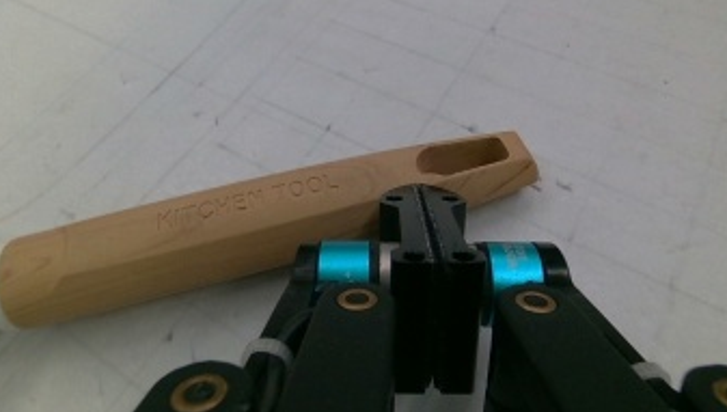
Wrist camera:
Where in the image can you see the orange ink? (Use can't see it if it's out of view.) can't see it
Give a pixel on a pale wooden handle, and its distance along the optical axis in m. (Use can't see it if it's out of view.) x=240, y=229, 0.102 meters
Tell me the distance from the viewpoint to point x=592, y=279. 0.107 meters.
